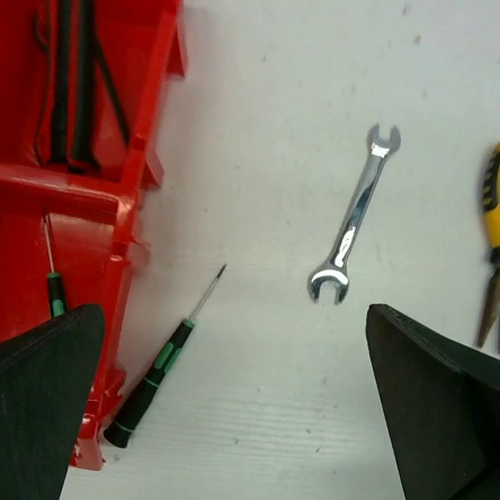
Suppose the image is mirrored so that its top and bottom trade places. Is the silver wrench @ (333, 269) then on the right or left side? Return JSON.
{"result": "right"}
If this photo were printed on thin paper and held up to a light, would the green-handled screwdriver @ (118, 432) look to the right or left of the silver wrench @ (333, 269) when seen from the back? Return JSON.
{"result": "right"}
